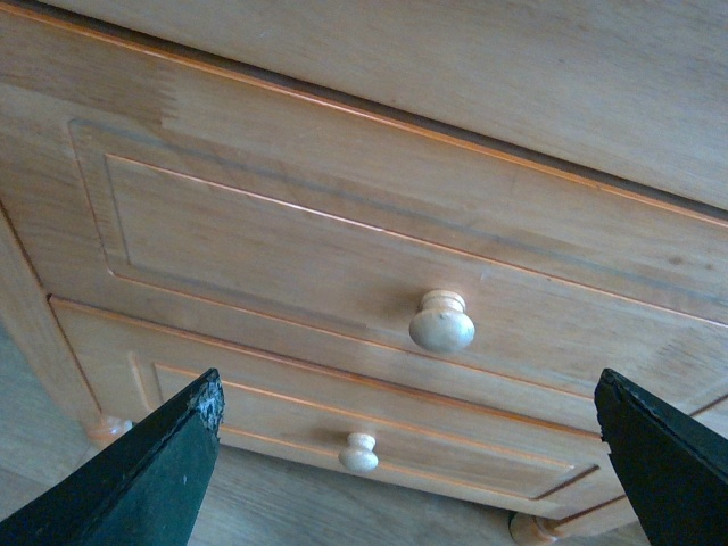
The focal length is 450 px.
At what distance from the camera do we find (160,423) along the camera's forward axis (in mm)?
78

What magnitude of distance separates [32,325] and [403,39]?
25.5 cm

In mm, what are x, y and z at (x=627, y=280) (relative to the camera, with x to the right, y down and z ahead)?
(95, 1, 162)

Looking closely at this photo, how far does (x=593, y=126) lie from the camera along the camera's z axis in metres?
0.122

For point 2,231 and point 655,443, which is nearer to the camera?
point 655,443

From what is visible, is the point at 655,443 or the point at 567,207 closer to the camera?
the point at 655,443

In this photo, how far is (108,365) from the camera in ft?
0.903

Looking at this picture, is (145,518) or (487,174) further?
(487,174)

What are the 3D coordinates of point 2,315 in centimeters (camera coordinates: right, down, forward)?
(-19.9, 2.0, 24.7)

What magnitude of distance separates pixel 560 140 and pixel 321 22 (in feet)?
0.237

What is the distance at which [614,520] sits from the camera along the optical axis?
33.8 cm

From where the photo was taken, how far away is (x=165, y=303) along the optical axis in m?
0.216

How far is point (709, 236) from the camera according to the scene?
0.144 m

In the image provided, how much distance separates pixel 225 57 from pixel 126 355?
0.199m

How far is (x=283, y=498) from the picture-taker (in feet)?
1.432

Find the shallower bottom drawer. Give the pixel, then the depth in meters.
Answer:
[272,415], 0.292 meters

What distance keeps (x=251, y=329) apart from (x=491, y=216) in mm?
129

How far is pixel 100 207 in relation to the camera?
17.6cm
